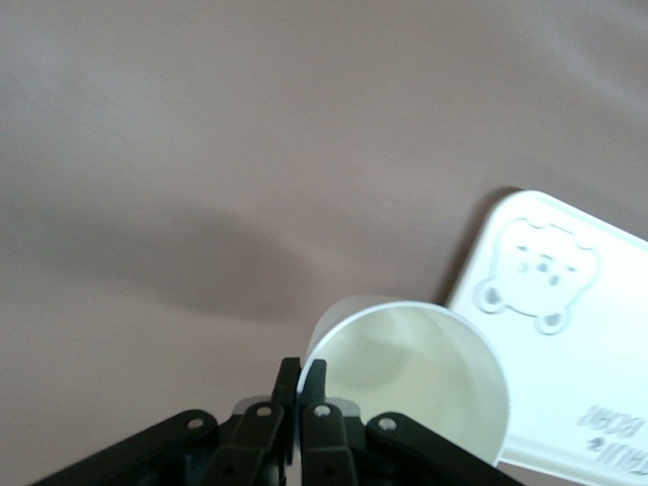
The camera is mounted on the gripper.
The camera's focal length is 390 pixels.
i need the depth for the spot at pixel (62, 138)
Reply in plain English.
The distance from the camera to the spot at pixel (62, 138) is 9.8 in.
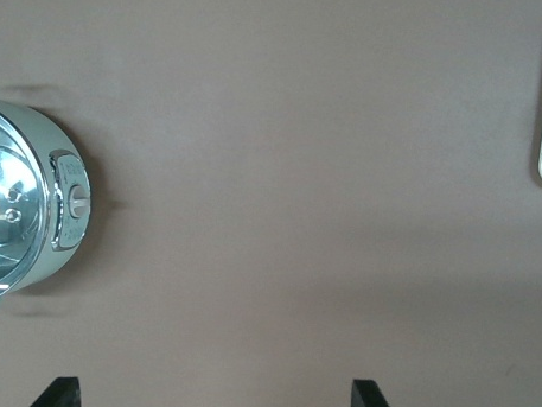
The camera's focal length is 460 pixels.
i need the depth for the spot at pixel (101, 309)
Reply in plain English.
The distance from the camera to the spot at pixel (101, 309) is 25.1 in.
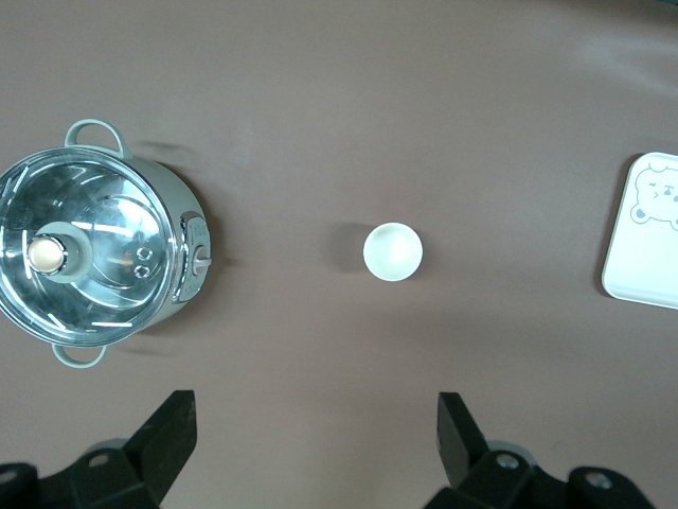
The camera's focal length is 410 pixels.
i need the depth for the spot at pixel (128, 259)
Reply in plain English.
The distance from the camera to the spot at pixel (128, 259) is 22.5 in.
